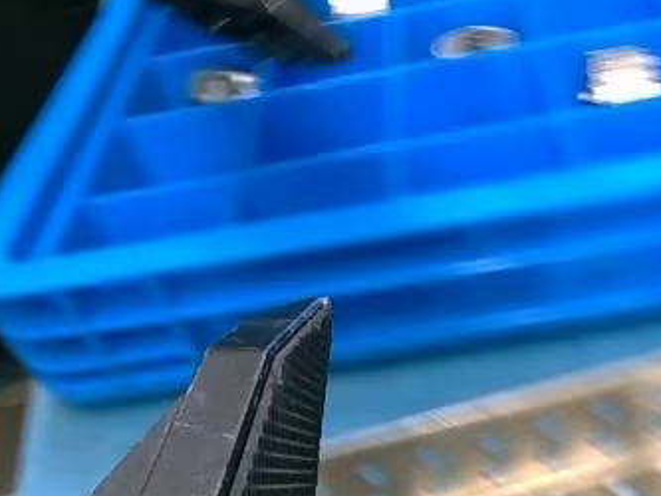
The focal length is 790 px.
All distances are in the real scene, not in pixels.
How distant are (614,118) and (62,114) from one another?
0.196 meters

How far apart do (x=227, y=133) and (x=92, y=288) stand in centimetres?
10.9

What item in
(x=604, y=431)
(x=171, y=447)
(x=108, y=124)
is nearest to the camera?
(x=171, y=447)

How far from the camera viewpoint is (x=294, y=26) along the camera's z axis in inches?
6.91

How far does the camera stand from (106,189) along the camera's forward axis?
0.950 feet

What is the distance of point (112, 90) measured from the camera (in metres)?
0.324

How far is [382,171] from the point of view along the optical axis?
0.854 ft

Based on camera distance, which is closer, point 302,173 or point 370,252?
point 370,252

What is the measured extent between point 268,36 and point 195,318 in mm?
79

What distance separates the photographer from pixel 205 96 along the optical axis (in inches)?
12.78

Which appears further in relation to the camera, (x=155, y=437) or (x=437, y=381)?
(x=437, y=381)

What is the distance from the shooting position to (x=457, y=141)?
0.253 metres

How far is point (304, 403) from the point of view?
85 mm

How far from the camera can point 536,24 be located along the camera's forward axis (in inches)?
12.59

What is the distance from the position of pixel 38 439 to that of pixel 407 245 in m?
0.138

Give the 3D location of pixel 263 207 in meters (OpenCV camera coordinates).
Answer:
(-0.022, -0.013, 0.269)

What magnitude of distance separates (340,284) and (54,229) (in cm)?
10.7

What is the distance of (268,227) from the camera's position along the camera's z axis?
0.208m

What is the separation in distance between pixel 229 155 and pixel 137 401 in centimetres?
10.6

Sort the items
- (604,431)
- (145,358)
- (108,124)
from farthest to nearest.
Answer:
1. (108,124)
2. (145,358)
3. (604,431)

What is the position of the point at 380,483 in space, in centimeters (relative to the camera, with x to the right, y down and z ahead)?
(1.2, 5.9, 19.6)

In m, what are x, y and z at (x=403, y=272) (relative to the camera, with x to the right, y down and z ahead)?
(0.019, 0.007, 0.207)

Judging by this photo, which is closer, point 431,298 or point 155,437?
point 155,437
